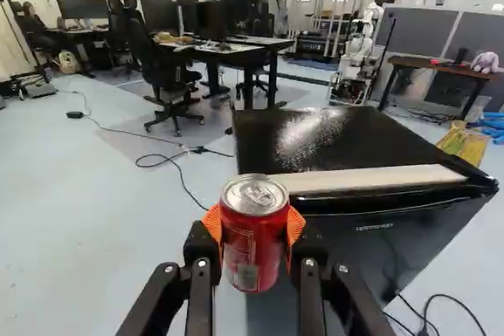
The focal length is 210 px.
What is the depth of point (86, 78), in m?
4.041
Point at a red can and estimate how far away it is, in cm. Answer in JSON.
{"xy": [250, 244], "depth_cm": 16.8}
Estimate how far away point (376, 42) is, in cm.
269.1
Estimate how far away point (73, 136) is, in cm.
214.9
